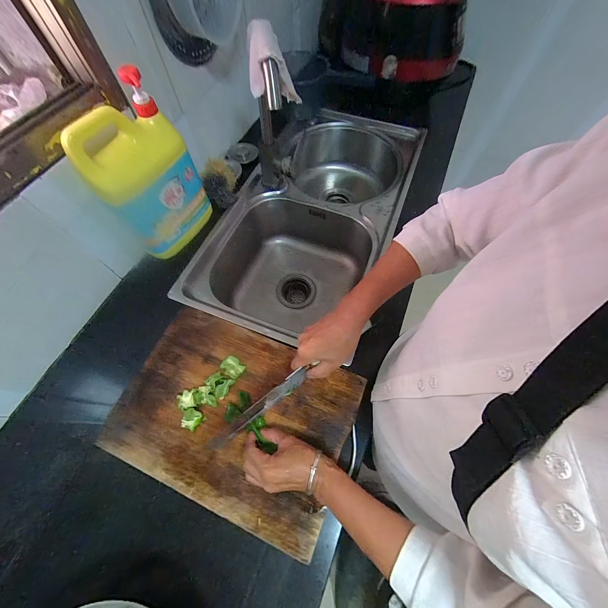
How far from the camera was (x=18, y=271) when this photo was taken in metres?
0.431

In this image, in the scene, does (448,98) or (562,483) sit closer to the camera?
(562,483)

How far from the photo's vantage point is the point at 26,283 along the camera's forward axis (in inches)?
17.52

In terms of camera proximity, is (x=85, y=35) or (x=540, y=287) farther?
(x=85, y=35)

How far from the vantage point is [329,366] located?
360 mm

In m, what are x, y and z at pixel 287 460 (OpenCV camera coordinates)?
(-0.022, 0.208, 0.356)

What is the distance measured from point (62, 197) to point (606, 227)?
63.2 centimetres

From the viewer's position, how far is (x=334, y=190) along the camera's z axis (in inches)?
35.26

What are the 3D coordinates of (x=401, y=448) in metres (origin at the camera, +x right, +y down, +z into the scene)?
(0.120, 0.177, 0.330)

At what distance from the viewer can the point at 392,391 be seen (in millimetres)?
341

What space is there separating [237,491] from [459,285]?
0.413 metres

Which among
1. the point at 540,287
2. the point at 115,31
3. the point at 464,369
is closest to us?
the point at 540,287

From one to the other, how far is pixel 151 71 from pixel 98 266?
372mm

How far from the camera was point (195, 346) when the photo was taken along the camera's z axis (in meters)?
0.500

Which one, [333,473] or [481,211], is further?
[333,473]

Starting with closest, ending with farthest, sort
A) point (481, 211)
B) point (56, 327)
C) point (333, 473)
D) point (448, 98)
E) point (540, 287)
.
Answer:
point (540, 287) → point (481, 211) → point (333, 473) → point (56, 327) → point (448, 98)

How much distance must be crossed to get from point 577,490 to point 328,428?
327 millimetres

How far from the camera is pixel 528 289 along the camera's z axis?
0.205 m

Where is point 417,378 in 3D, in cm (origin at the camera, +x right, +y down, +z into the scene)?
(12.2, 8.0, 28.8)

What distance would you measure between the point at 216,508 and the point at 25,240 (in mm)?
502

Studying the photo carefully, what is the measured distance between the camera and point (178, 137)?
0.470 m

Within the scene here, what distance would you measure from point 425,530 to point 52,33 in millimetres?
808

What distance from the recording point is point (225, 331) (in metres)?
0.511
